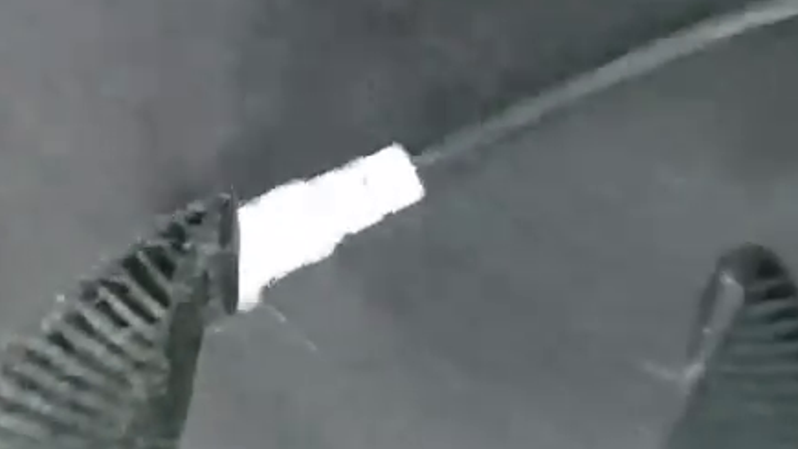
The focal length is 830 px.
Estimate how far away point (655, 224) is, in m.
0.13
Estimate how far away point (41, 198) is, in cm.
14.1
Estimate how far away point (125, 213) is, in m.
0.14
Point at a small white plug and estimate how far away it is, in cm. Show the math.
Pixel: (323, 206)
Opposite edges: (291, 181), (335, 249)
Size in pixels = sqrt((335 - 291)^2 + (249 - 181)^2) = 81 px
Actual size ≈ 1.4 cm
Depth = focal length * actual size / size in pixels = 830 * 1.4 / 81 = 14.3 cm
